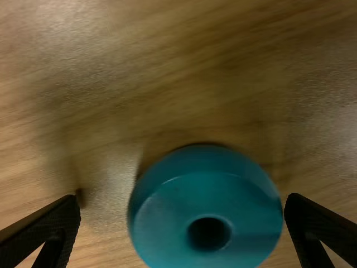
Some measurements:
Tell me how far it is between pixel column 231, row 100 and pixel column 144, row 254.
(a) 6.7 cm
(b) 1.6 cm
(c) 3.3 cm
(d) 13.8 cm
(a) 6.7 cm
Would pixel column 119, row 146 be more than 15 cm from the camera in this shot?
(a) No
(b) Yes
(a) No
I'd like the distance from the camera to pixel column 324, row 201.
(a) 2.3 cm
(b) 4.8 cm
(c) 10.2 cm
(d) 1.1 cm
(c) 10.2 cm
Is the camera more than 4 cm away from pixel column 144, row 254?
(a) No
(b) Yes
(b) Yes
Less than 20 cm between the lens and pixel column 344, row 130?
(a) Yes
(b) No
(a) Yes
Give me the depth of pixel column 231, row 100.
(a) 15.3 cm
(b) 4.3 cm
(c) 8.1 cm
(c) 8.1 cm
